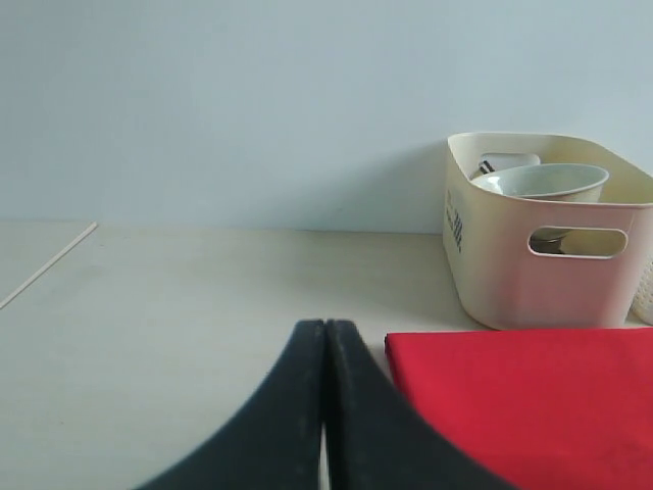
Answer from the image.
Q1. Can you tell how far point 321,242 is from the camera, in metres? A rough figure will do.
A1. about 0.64 metres

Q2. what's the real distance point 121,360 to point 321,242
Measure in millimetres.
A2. about 283 millimetres

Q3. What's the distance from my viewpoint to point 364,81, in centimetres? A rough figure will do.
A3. about 57 centimetres

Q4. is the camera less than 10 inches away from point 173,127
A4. no

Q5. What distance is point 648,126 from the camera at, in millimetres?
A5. about 580 millimetres

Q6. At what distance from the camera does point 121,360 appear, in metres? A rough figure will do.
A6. about 0.44 metres

